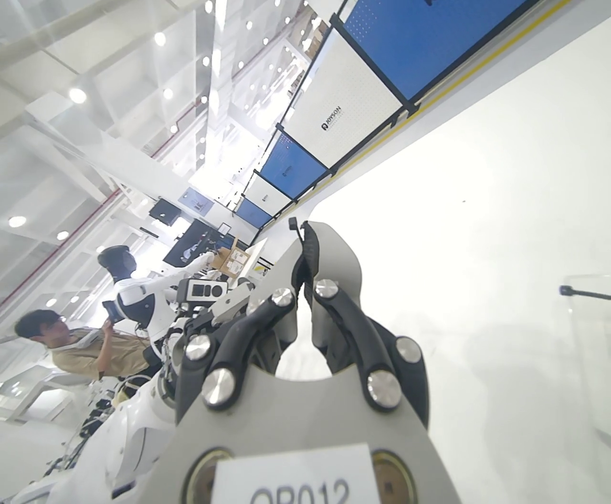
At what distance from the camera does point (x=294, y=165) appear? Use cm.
348.5
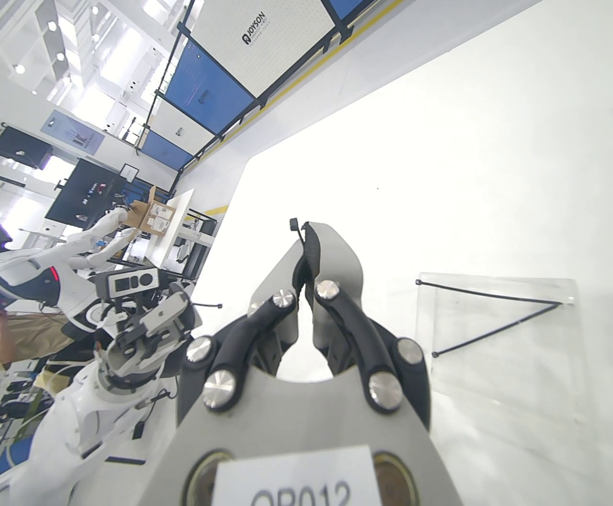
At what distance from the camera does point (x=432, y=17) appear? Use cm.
128.6
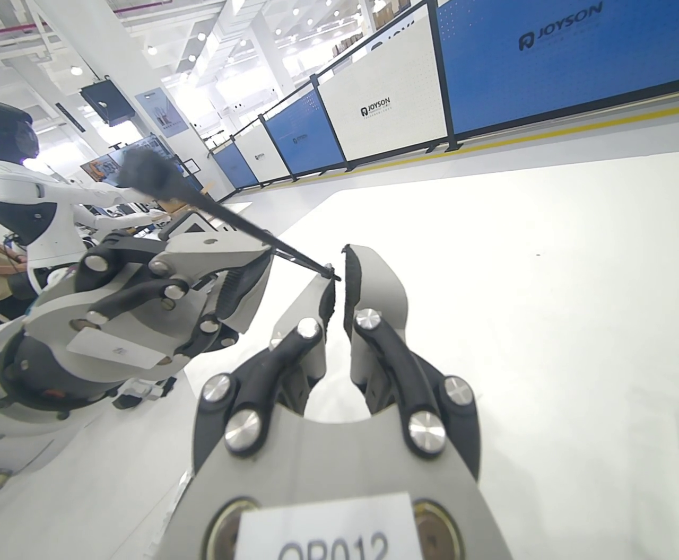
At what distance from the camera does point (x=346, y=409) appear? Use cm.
22.4
